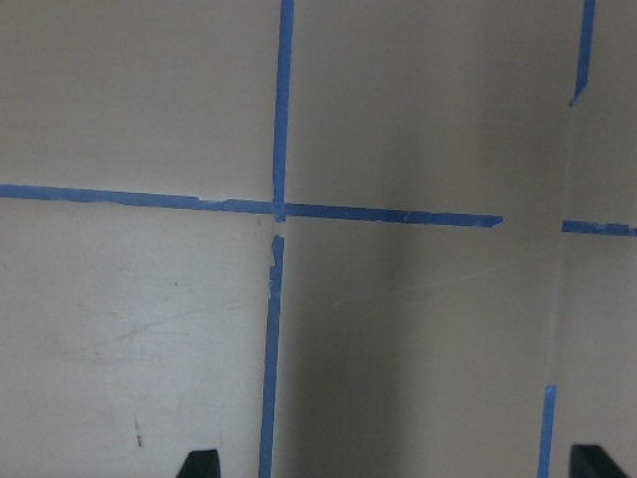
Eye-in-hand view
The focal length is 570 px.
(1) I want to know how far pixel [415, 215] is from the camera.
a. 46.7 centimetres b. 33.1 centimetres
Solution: a
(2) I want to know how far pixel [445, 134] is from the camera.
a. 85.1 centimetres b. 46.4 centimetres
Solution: b
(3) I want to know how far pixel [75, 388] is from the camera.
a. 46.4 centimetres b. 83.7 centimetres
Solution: a
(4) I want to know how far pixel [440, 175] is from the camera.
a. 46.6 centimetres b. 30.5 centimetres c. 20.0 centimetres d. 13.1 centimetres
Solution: a
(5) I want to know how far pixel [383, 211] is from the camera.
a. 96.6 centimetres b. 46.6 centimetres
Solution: b
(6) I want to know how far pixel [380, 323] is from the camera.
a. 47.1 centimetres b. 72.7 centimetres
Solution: a
